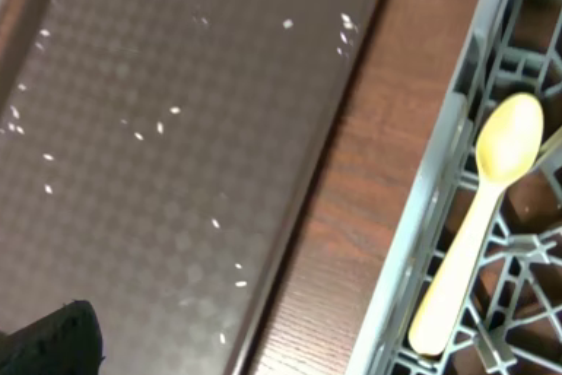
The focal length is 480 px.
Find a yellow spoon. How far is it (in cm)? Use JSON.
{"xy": [511, 132], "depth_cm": 26.7}
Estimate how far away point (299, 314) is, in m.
0.314
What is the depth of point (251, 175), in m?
0.336
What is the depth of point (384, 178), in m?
0.315
